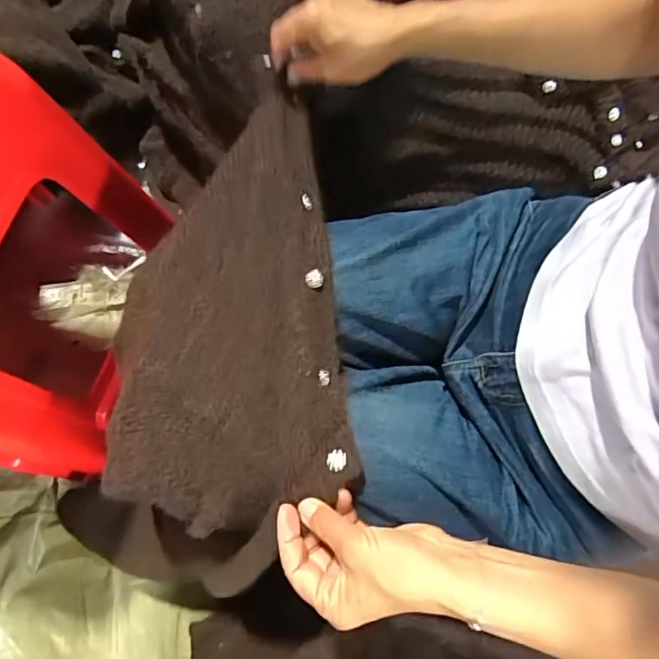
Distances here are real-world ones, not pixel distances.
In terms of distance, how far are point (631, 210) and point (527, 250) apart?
85 mm

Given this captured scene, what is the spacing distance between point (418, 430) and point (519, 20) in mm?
341

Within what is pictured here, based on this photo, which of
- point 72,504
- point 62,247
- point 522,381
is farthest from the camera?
point 62,247

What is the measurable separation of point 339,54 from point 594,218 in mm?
255

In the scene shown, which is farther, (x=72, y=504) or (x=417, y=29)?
(x=72, y=504)

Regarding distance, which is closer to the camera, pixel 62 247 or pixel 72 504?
pixel 72 504

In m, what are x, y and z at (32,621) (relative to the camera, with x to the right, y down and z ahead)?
(-0.423, 0.416, 0.722)

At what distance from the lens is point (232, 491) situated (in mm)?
398

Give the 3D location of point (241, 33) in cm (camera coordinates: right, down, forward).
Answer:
(-9.7, -32.5, 55.6)

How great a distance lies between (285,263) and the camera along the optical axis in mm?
433

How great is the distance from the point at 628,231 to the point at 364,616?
1.042 ft

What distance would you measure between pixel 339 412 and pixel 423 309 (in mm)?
122

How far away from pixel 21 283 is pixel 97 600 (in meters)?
0.522

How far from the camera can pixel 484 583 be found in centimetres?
32.1

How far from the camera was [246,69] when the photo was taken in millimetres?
568

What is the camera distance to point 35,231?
87.8 cm

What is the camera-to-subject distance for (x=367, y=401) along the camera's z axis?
0.436m

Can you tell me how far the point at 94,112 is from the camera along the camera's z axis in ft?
2.620

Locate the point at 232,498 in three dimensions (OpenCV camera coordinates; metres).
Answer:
(-0.077, 0.134, 0.401)

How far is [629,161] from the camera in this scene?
2.211 ft

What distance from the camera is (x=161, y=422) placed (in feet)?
1.293

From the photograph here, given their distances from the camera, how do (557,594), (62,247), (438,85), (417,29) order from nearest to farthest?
(557,594) < (417,29) < (438,85) < (62,247)

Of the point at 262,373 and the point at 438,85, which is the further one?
the point at 438,85
